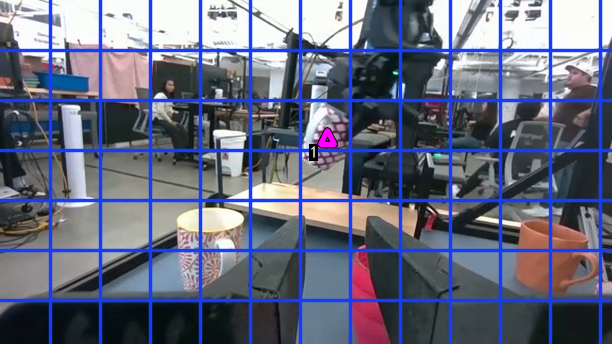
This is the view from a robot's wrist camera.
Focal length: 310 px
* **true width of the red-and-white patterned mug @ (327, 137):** 77 mm
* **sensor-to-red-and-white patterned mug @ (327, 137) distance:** 529 mm
